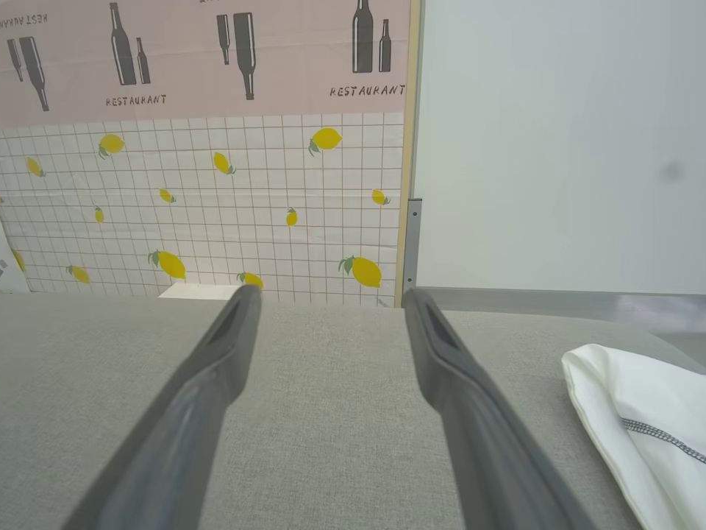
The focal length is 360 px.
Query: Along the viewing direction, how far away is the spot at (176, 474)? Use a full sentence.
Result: The spot at (176, 474) sits 60 millimeters from the camera.
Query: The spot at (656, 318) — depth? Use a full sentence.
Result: By my estimate, the spot at (656, 318) is 1169 millimeters from the camera.
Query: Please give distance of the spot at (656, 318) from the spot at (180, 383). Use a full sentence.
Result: Going straight from the spot at (656, 318) to the spot at (180, 383) covers 1461 millimeters.
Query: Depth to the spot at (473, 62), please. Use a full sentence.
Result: Measured from the camera, the spot at (473, 62) is 912 millimeters away.
